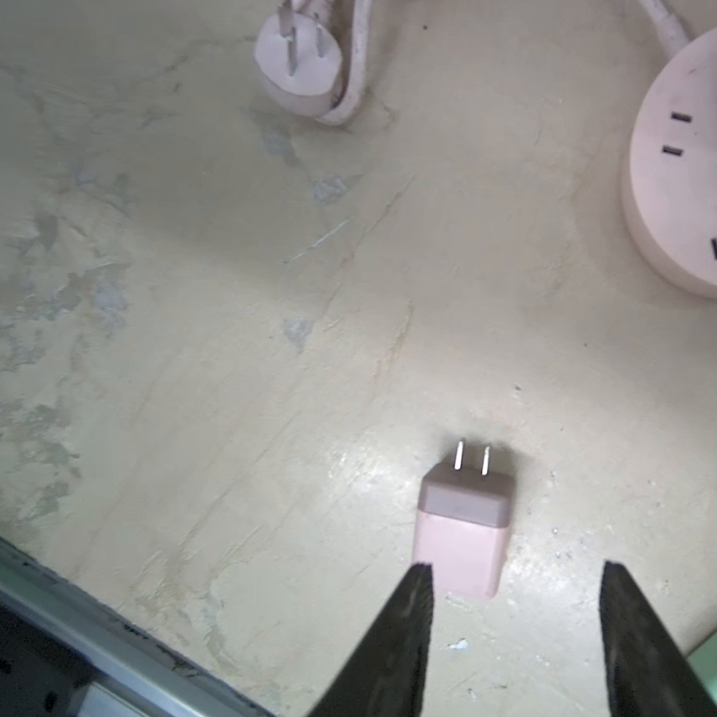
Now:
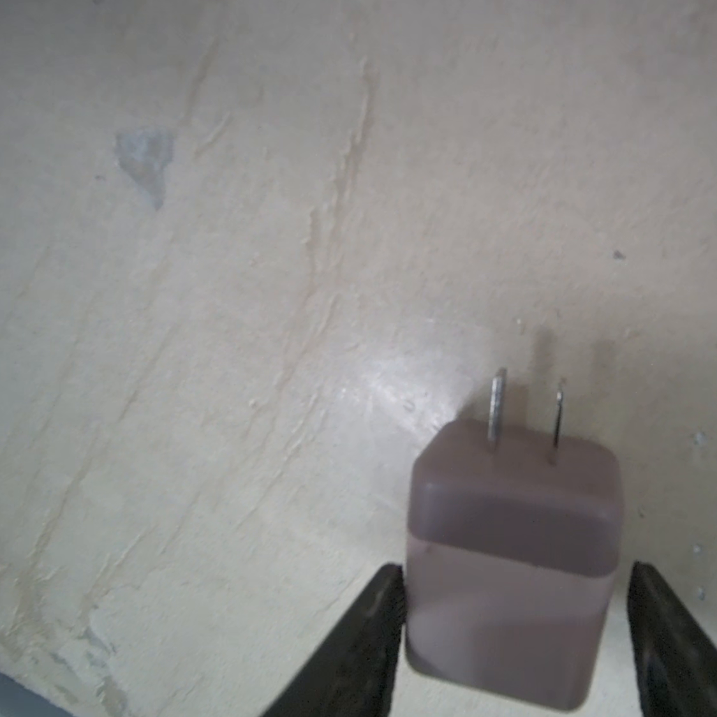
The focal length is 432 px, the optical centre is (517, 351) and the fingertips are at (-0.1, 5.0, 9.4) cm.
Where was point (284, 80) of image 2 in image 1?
[371, 303]
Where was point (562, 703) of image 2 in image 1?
[482, 592]
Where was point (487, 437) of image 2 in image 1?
[455, 468]
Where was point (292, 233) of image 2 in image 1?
[367, 370]
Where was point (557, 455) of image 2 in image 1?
[484, 478]
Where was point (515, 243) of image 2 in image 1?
[472, 380]
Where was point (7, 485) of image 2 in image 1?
[176, 499]
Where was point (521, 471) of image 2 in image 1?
[470, 483]
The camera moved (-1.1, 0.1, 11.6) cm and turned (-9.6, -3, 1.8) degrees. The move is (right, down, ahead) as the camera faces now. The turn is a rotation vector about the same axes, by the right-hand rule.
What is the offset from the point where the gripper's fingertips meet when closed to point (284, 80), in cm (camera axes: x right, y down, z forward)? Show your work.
Same point in image 1: (371, 303)
Lens distortion: small
With the camera's turn undone = (371, 303) rotated by (9.6, 3, -1.8) degrees = (389, 233)
Disparity in y = 233 - 80 = 153 px
Pixels from centre = 233 - 351 = -118 px
Depth = (focal length × move down - pixels from centre × move ahead) / disparity = (432 × 0.1 - (-118) × 11.6) / 153 = (43.2 - (-1368.8)) / 153 = 1412 / 153 = 9.2 cm
Right of the camera ≈ -5.0 cm
Down from the camera ≈ -5.4 cm
Offset = (right, down, depth) - fingertips = (-5.0, -5.4, 9.2) - (-0.1, 5.0, 9.4) = (-4.9, -10.4, -0.2) cm
Between the fingers? no
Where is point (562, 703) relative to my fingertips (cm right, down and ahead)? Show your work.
Same point in image 1: (482, 592)
Lens distortion: small
With the camera's turn undone = (482, 592) rotated by (9.6, 3, -1.8) degrees = (512, 505)
Disparity in y = 505 - 703 = -198 px
Pixels from centre = 505 - 351 = 154 px
Depth = (focal length × move down - pixels from centre × move ahead) / disparity = (432 × 0.1 - 154 × 11.6) / (-198) = (43.2 - 1786.4) / (-198) = -1743.2 / (-198) = 8.8 cm
Right of the camera ≈ 0.9 cm
Down from the camera ≈ 6.8 cm
Offset = (right, down, depth) - fingertips = (0.9, 6.8, 8.8) - (-0.1, 5.0, 9.4) = (1.0, 1.8, -0.6) cm
Between the fingers? maybe
